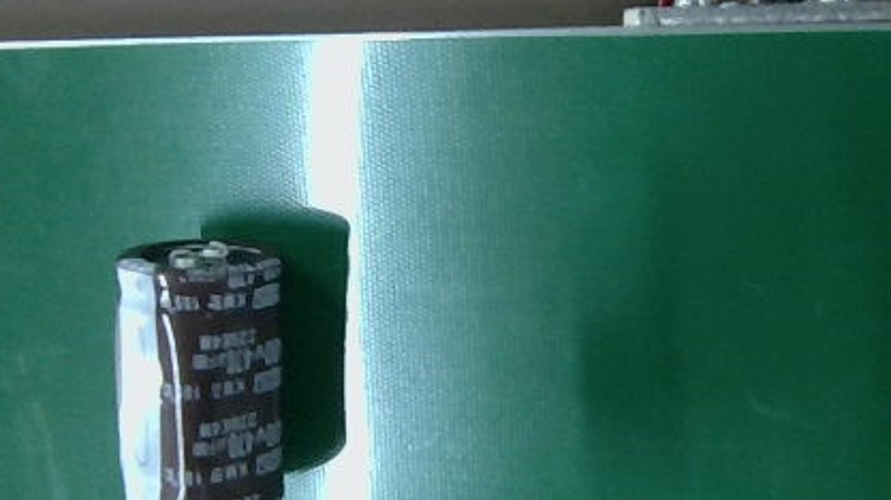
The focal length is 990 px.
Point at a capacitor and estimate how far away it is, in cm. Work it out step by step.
Location: (201, 372)
Endpoints: (118, 388), (281, 386)
Span in the image = sqrt((281 - 118)^2 + (388 - 386)^2) = 163 px
Physical span: about 3.0 cm
Depth = focal length * physical span / span in the image = 990 * 3.0 / 163 = 18.2 cm
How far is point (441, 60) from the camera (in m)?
0.18
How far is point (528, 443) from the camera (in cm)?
19.3
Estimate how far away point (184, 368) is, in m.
0.18
